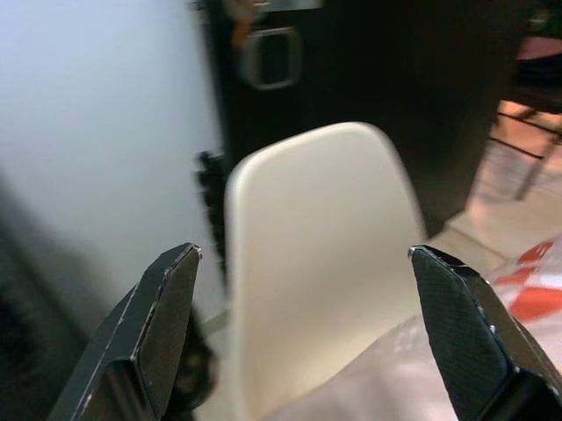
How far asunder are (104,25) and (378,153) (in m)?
0.459

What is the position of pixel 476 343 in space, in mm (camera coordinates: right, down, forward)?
(40, 28, 74)

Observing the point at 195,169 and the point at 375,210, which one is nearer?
the point at 375,210

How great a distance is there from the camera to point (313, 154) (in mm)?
412

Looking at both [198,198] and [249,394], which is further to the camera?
[198,198]

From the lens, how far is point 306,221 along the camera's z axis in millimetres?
419

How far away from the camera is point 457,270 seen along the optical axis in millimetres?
87

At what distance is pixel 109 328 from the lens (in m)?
0.070

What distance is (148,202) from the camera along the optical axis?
0.766 metres

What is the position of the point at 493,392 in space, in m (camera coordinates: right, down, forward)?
(0.040, 0.035, 0.068)

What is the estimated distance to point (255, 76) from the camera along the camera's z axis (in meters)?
0.514

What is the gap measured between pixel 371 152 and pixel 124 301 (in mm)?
412

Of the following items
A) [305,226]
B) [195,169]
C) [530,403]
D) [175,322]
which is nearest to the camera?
[530,403]

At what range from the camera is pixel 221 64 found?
0.544m

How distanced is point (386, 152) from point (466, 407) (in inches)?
16.28

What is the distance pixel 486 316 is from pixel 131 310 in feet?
0.238

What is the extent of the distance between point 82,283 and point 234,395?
55.8 centimetres

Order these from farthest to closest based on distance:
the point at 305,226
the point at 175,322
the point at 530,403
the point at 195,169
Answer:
the point at 195,169 → the point at 305,226 → the point at 175,322 → the point at 530,403

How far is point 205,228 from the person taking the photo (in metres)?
0.892

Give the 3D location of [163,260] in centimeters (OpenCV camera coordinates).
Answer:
(-3.1, 1.3, 9.2)

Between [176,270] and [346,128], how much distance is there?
37.6 centimetres

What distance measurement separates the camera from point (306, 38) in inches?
21.60

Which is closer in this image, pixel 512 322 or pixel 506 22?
pixel 512 322
